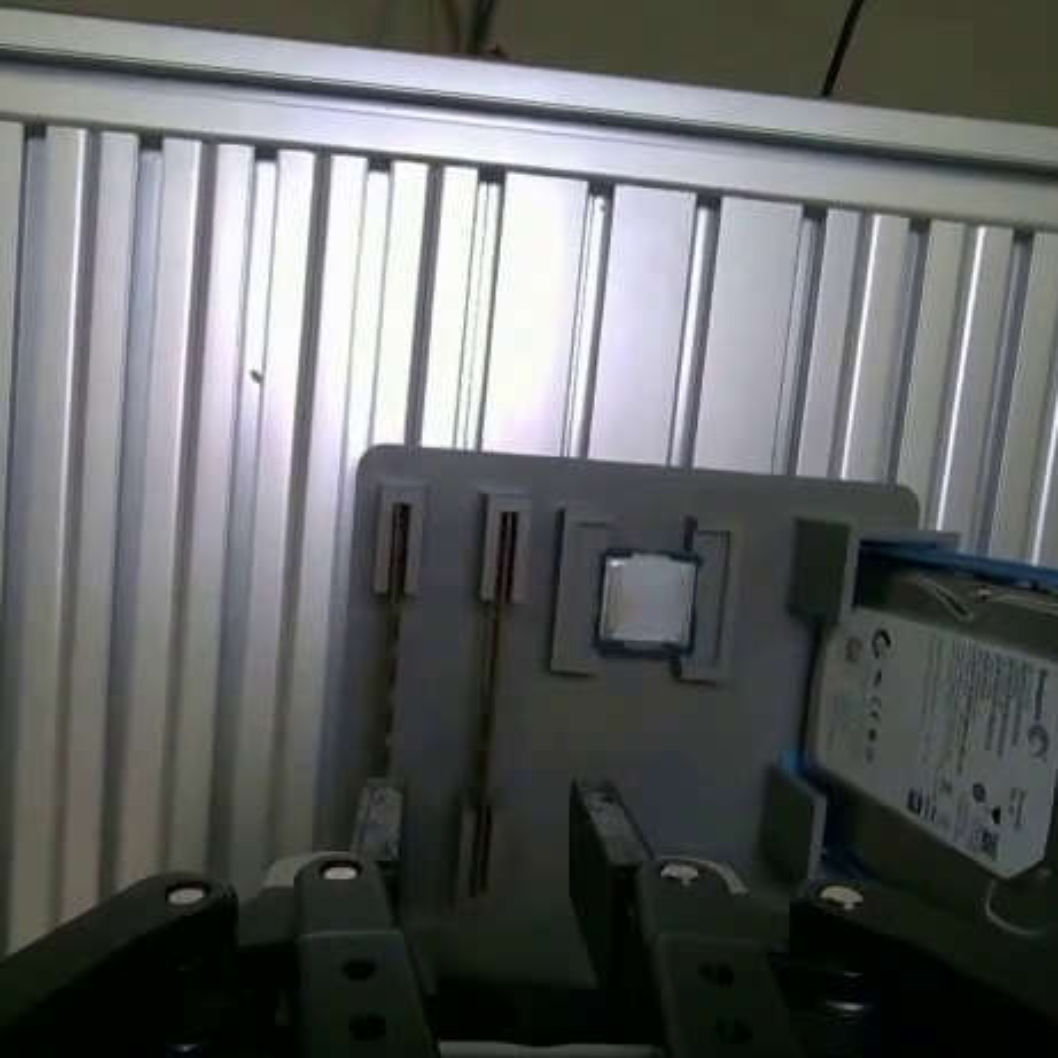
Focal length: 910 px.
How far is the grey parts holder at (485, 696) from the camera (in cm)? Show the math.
Physical size ≈ 17.0 cm
Opposite edges: (343, 674), (802, 711)
Size in pixels = √((802 − 343)² + (711 − 674)²) = 460 px
Distance from the camera = focal length × physical size / size in pixels = 910 × 17.0 / 460 = 33.6 cm
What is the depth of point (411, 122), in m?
0.313
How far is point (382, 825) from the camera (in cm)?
13.9
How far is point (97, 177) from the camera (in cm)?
31.2
